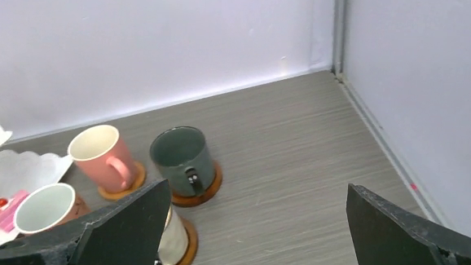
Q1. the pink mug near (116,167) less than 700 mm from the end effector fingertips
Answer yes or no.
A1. Yes

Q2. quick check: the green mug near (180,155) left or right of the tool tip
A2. left

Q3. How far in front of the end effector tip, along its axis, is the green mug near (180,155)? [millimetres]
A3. 261

